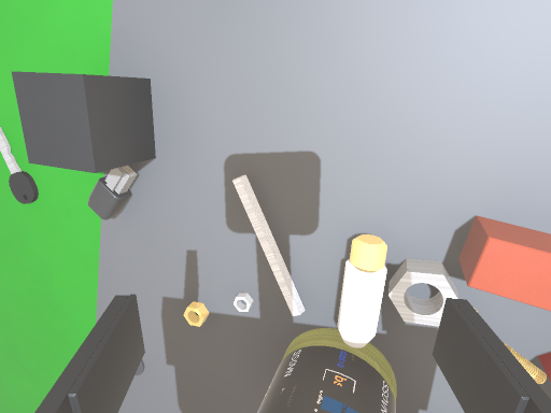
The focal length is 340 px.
the nut seen at 417,305 lateral offset from the fingertips: right: 6.2 cm
estimated depth of the nut seen at 417,305: 16.1 cm
left-right and up-down from the gripper's centerline to the plug seen at 112,193: left: 9.8 cm, up: 0.7 cm
TCP aim correction toward the cube seen at 85,119: left: 8.7 cm, up: 5.2 cm
TCP advance needed to reach the spot at 479,144: 5.3 cm
